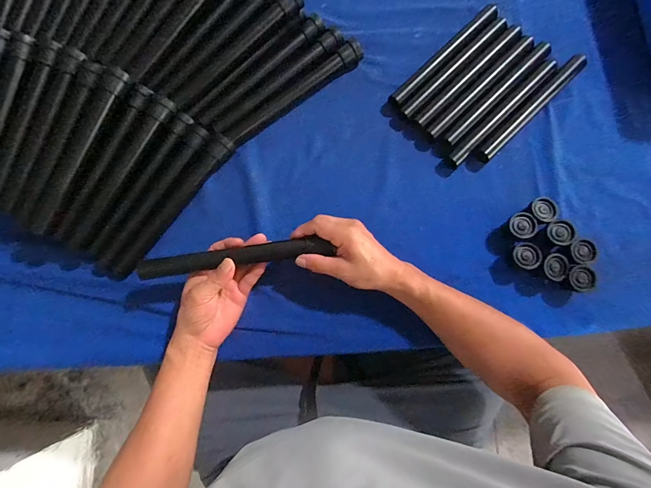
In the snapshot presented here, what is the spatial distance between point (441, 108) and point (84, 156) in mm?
511

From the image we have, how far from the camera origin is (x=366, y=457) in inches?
12.85

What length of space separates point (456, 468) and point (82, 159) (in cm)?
57.9

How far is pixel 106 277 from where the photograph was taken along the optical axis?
474 mm

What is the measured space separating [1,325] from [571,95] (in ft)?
2.954

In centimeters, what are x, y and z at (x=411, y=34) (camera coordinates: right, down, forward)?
(13.7, -33.5, 52.2)

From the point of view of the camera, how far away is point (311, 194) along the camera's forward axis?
1.628 feet

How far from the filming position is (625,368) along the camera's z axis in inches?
42.33

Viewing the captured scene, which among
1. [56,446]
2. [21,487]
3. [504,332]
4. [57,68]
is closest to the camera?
[504,332]

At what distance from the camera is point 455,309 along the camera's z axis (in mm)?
400

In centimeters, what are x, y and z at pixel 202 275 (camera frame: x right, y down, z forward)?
(-15.9, 4.1, 42.3)

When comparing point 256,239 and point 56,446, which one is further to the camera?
point 56,446

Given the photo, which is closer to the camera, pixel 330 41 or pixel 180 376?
pixel 180 376

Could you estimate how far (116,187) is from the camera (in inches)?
18.63

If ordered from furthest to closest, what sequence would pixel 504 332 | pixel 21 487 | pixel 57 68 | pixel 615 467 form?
pixel 21 487
pixel 57 68
pixel 504 332
pixel 615 467

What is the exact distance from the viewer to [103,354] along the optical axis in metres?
0.464

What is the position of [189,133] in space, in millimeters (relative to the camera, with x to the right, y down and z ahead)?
(-203, -165, 489)

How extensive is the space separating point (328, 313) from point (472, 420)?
0.925 ft

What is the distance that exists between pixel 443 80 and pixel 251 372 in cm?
55.2

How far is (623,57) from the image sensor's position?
1.893ft

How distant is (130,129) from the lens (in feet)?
1.532

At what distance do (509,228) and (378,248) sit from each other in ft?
0.640

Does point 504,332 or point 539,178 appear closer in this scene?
point 504,332
